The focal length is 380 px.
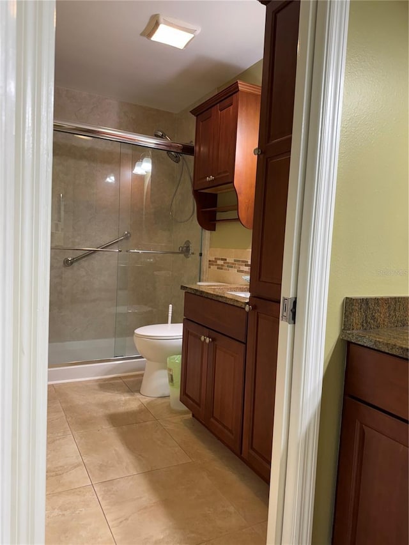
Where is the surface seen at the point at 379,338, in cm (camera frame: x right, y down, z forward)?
(51, 19, 112)

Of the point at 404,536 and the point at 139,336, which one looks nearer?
the point at 404,536

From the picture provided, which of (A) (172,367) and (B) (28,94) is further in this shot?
(A) (172,367)

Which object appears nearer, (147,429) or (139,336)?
(147,429)

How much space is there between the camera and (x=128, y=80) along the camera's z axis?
10.2ft

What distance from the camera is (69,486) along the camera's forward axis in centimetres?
171

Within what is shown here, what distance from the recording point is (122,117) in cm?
357

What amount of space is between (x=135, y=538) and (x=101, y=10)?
256 cm

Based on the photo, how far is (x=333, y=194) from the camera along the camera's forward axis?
3.73 feet

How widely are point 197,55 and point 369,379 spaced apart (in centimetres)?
236

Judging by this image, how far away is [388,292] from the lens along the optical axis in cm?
131

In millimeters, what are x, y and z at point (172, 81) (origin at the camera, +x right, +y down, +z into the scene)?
(-256, -1518, 3053)

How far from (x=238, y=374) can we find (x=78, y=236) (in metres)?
2.34

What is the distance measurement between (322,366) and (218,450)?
1.14 m

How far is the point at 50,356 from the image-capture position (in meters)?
3.25

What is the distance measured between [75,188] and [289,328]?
2905 millimetres

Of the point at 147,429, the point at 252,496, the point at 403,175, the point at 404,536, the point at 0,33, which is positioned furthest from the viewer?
the point at 147,429

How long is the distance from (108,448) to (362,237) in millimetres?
1660

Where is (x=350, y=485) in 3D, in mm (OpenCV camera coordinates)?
(452, 660, 1188)

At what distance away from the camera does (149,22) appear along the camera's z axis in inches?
88.0

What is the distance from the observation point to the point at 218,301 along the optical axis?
201cm

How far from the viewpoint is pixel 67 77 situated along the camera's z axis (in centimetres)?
309

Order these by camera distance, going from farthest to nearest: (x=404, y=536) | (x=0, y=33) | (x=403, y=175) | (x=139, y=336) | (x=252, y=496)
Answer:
(x=139, y=336) > (x=252, y=496) > (x=403, y=175) > (x=404, y=536) > (x=0, y=33)
